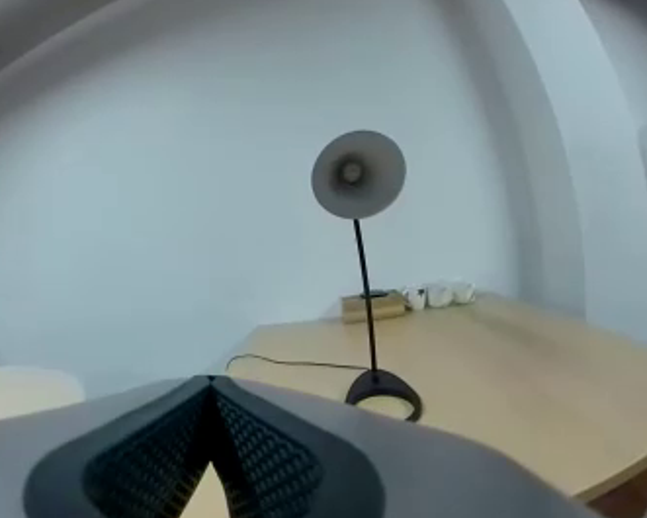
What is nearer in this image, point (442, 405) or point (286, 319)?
point (442, 405)

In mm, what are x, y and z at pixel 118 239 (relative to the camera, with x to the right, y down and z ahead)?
(-982, -85, 1194)

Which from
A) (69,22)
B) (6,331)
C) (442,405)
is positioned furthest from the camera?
(6,331)

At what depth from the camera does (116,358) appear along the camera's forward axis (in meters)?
1.238

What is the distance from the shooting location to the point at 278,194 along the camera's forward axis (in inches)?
48.13

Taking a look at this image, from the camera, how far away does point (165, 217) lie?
1199 millimetres

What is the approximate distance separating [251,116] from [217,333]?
3.246 feet

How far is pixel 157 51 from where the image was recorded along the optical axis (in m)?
1.124

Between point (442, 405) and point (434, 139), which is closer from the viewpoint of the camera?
point (442, 405)

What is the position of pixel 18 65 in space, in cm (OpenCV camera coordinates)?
(-185.1, -128.0, 97.7)

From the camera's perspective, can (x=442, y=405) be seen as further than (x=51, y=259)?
No

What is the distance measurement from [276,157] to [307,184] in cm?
17.9

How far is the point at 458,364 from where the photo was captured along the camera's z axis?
70.5 cm

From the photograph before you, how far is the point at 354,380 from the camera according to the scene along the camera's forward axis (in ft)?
2.333

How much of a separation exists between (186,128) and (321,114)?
24.32 inches

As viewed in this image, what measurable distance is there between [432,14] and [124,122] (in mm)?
1620

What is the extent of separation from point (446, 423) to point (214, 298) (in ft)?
3.355

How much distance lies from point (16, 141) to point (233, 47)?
4.980 feet

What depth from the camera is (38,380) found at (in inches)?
25.09

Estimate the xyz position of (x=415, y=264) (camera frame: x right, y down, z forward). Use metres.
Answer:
(0.380, 0.026, 1.275)

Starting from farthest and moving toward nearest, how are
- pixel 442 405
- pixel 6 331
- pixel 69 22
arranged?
pixel 6 331, pixel 69 22, pixel 442 405

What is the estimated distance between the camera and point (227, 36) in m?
1.146

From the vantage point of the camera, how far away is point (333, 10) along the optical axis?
1.171 m
